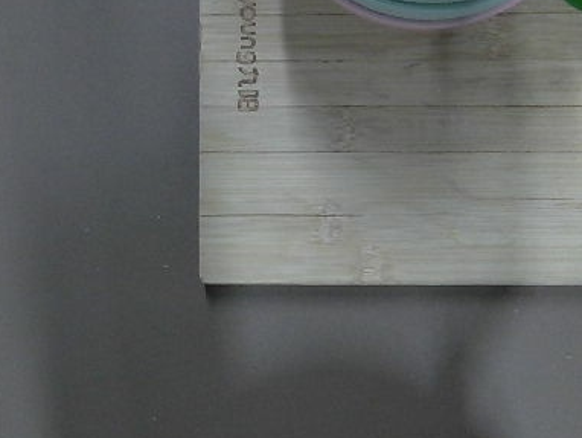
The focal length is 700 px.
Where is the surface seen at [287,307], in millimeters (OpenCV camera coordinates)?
(-2, 44, 357)

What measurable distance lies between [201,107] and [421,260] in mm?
132

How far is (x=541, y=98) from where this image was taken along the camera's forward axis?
0.339 metres

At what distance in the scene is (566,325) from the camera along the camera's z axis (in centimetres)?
35.1

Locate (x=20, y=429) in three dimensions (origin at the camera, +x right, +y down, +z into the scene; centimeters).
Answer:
(-13.7, 10.7, 36.5)

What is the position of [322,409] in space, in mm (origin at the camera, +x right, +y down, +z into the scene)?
(16, 96, 358)

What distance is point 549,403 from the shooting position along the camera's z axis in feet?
1.156

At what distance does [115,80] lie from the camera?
14.10 inches

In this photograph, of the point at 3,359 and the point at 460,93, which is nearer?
the point at 460,93

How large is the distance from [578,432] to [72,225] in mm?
275

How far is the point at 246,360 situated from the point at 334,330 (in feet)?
0.155

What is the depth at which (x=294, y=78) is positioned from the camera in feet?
1.129

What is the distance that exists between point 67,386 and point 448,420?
7.60 inches

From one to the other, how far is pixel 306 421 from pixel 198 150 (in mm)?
147

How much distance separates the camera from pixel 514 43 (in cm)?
33.8

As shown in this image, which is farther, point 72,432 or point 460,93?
point 72,432

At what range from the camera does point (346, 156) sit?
1.129ft

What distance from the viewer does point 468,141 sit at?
0.341m

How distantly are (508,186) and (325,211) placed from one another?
90mm

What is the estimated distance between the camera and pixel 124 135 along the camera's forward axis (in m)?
0.359
